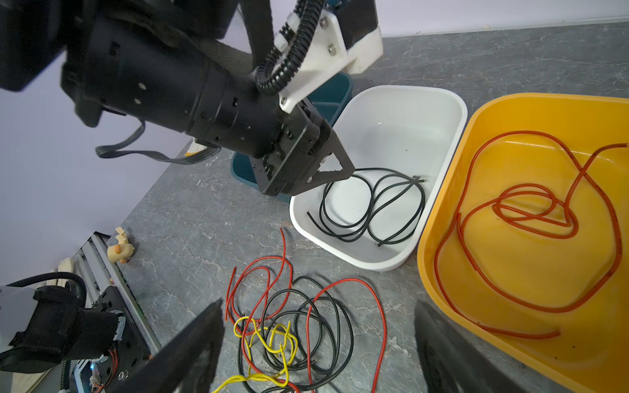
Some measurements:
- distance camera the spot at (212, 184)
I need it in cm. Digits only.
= 49.0
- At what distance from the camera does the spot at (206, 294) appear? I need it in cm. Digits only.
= 35.6
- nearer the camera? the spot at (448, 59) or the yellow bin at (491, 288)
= yellow bin at (491, 288)
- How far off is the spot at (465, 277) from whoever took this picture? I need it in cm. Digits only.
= 23.6
